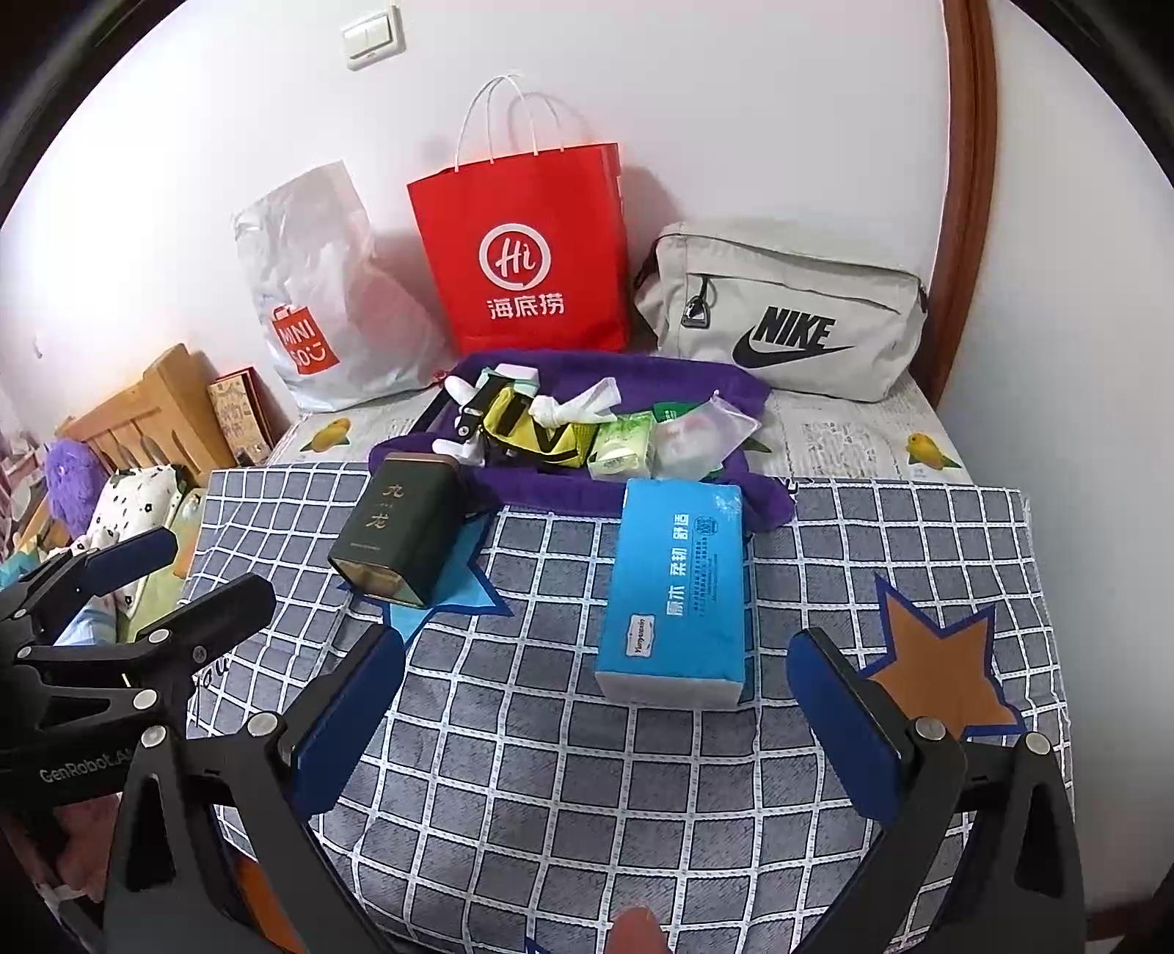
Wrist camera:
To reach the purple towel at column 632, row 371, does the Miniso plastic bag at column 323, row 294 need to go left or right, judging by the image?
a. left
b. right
b

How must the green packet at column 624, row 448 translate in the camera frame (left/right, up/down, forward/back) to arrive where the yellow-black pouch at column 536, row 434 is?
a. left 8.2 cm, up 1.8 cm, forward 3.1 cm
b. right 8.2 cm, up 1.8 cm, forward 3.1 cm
a

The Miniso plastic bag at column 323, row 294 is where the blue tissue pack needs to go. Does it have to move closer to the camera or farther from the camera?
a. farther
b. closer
a

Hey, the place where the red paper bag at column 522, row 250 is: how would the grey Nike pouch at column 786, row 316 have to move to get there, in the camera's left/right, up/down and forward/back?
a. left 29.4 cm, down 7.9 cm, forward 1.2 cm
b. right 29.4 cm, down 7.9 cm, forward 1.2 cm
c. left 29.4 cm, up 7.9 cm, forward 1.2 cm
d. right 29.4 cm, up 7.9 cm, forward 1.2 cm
c

